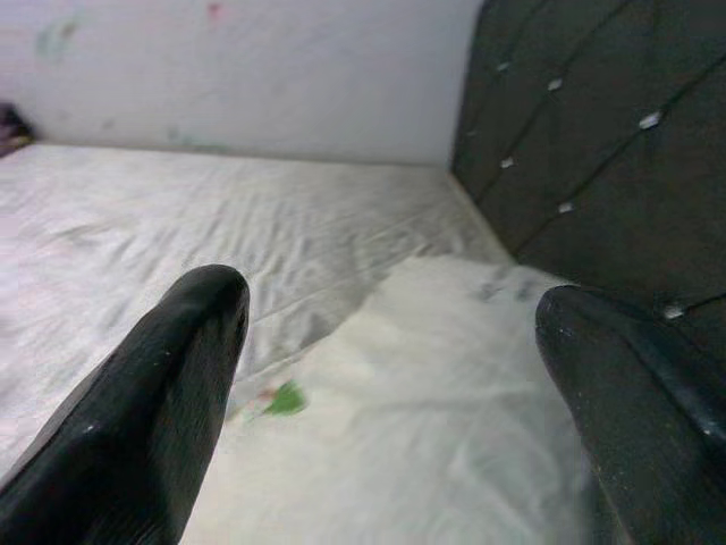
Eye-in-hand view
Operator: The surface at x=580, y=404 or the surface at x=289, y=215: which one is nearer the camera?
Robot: the surface at x=580, y=404
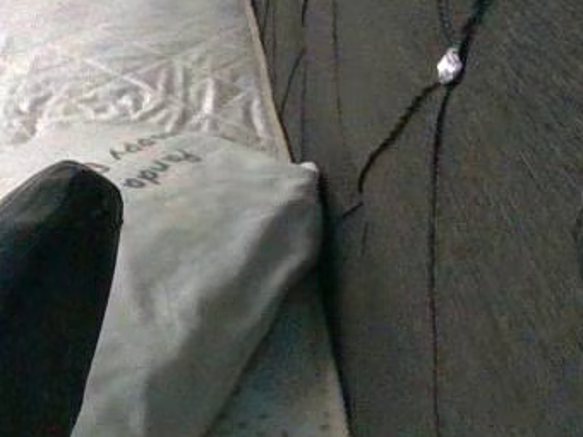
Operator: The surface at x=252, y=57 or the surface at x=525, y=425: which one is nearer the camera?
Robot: the surface at x=525, y=425
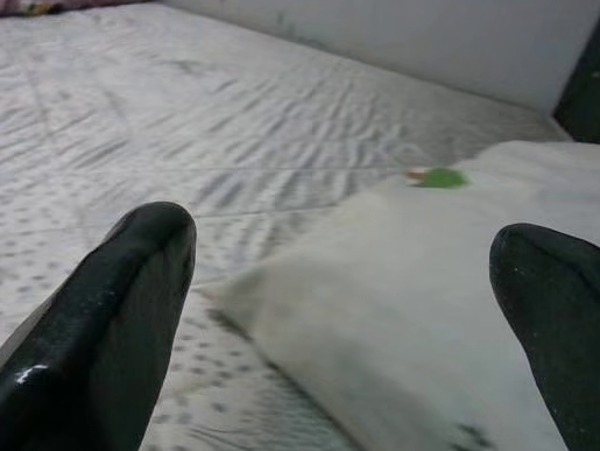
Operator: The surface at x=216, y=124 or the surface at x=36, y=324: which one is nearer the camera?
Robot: the surface at x=36, y=324
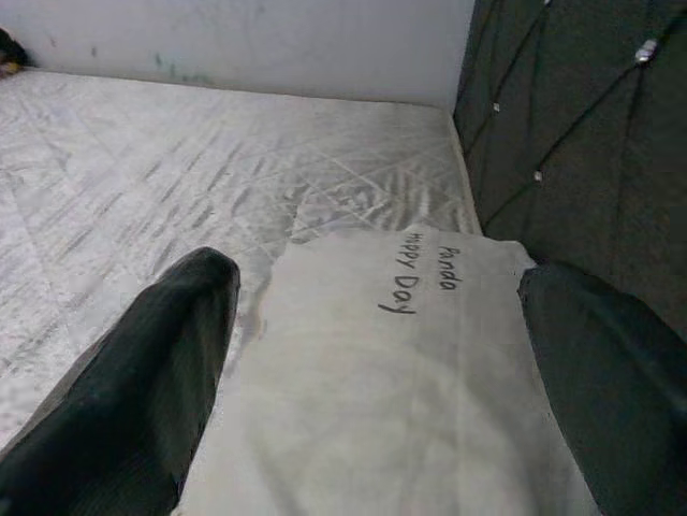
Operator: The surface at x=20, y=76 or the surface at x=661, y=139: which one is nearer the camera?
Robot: the surface at x=661, y=139
